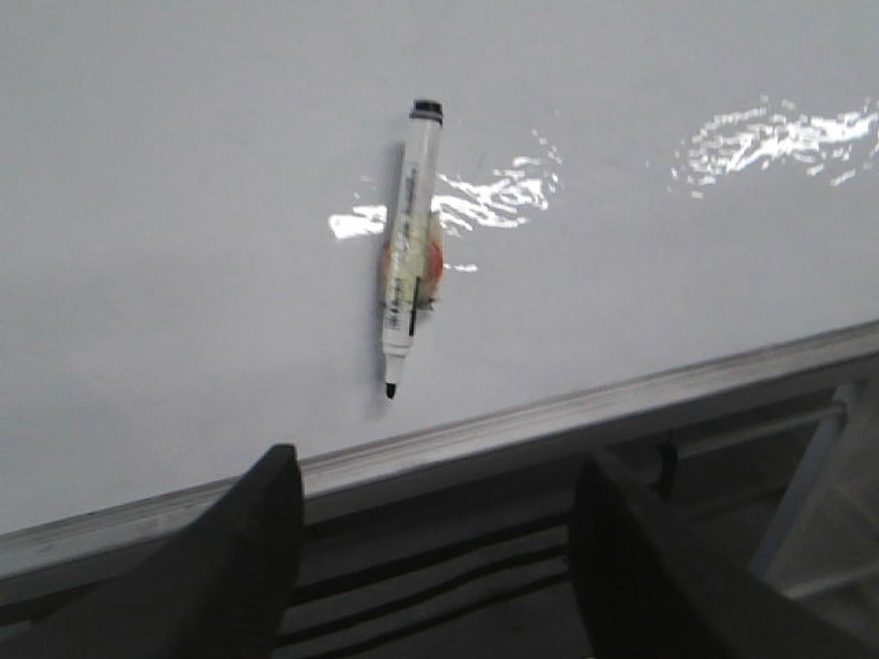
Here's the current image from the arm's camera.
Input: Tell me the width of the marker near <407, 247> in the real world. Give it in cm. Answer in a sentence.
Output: The span of the marker near <407, 247> from edge to edge is 1.6 cm.
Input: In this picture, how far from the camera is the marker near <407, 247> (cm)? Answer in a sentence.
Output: The marker near <407, 247> lies at roughly 30.0 cm from the camera.
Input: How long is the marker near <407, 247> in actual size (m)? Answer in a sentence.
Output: The true length of the marker near <407, 247>, not its pixel size, is 0.134 m.
